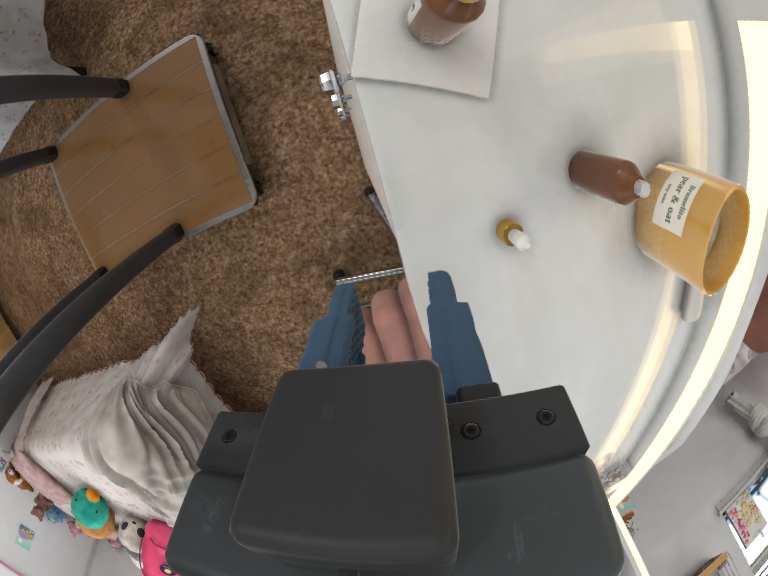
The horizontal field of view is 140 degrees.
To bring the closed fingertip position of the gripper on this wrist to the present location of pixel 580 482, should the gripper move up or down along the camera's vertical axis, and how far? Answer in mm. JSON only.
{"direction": "down", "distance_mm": 31}

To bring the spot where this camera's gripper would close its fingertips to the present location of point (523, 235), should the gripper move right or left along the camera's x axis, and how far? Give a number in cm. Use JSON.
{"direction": "right", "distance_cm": 8.8}

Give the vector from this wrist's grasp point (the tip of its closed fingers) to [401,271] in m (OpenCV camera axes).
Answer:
(0.050, -0.059, 0.834)

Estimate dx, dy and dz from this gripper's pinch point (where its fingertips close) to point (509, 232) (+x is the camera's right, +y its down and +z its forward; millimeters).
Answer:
(84, -46, 50)

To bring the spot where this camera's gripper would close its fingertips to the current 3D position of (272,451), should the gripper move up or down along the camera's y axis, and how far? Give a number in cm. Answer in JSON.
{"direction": "down", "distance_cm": 1.9}

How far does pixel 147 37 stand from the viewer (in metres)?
0.596

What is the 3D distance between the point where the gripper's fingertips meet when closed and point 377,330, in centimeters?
37.2

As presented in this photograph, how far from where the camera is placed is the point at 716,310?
27.5cm

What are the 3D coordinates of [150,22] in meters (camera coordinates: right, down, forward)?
(-0.791, -0.899, 0.569)

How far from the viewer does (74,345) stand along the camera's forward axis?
1.118m

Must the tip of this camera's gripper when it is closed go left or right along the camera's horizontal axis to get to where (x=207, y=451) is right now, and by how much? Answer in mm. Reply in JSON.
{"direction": "left", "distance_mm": 52}

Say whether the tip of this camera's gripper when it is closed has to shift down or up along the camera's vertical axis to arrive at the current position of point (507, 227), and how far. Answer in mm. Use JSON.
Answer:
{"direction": "up", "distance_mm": 49}

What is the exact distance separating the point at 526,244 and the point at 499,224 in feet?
0.104

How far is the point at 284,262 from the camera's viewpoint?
1059 millimetres

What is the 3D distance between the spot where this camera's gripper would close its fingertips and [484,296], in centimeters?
11.9

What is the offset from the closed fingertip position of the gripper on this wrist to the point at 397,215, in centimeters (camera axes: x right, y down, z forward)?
(0.4, -5.6, 5.1)

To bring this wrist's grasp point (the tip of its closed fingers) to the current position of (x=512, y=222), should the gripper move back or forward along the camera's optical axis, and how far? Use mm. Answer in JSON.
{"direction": "forward", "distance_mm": 50}

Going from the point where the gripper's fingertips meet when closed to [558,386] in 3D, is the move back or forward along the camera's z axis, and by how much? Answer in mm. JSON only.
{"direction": "back", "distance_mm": 92}
